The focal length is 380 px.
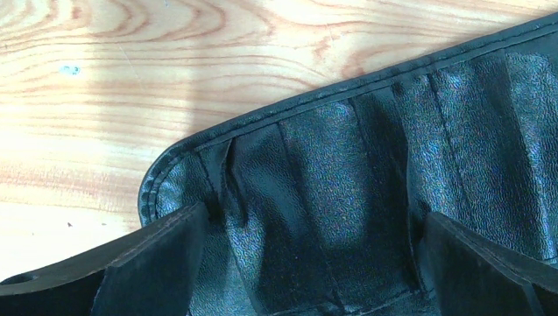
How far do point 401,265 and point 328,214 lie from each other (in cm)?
3.6

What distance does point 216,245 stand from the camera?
152 millimetres

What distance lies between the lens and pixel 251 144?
0.15m

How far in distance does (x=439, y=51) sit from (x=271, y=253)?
0.329ft

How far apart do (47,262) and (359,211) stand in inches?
5.16

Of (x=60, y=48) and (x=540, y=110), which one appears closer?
(x=540, y=110)

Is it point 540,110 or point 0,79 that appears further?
point 0,79

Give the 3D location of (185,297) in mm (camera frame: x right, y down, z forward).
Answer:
(-31, 47, 130)

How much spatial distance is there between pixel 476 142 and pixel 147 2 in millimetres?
136

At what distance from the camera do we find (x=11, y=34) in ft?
0.52

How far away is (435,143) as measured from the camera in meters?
0.14

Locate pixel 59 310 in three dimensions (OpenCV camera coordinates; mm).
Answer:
(-38, 27, 68)

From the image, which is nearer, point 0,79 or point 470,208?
point 470,208

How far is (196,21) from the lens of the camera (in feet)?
0.49

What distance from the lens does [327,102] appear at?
5.59 inches

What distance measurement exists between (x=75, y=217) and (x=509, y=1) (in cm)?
19.2

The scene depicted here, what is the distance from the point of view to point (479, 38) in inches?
5.32

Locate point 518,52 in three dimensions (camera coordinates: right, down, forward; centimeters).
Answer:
(9.0, -4.0, 13.4)

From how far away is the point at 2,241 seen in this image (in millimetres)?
166

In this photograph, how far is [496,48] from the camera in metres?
0.13

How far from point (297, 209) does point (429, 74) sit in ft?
0.23
